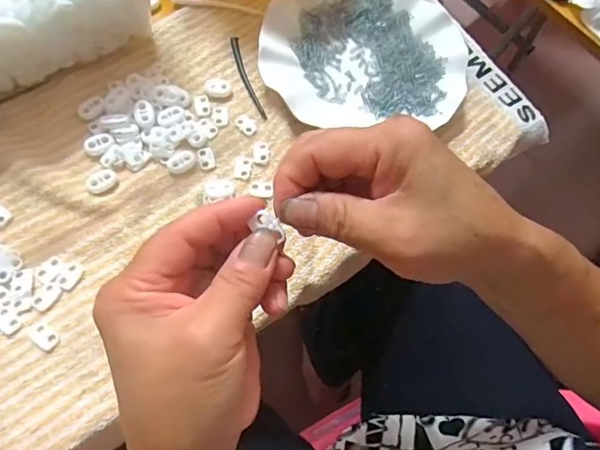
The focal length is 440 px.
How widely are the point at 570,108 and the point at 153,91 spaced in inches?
48.44

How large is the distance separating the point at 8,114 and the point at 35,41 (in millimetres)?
68

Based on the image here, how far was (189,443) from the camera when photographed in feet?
0.58

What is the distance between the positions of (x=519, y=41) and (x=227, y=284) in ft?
3.57

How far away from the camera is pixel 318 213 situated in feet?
0.66

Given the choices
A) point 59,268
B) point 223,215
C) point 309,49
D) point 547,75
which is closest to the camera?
point 223,215

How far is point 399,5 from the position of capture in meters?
0.41

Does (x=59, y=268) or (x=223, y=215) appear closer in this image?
(x=223, y=215)

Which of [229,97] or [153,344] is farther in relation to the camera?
[229,97]

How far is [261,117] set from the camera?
14.98 inches

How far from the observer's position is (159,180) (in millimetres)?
350

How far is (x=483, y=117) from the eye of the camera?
40.5 cm

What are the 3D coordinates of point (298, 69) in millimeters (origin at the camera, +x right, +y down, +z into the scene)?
(-1, -139, 390)

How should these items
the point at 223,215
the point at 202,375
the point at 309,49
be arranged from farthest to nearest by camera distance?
the point at 309,49 > the point at 223,215 > the point at 202,375

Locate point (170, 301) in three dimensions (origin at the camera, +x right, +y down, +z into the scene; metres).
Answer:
(-0.055, 0.032, 0.192)

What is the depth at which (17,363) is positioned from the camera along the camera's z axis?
11.90 inches

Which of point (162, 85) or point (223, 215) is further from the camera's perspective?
point (162, 85)

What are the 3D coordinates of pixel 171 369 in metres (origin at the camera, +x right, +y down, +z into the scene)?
(-0.048, 0.054, 0.171)

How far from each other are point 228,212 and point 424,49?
11.72 inches

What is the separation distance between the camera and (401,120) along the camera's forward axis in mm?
190

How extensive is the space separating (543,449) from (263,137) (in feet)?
0.97

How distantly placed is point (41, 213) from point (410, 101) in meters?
0.31

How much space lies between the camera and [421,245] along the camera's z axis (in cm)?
18.1
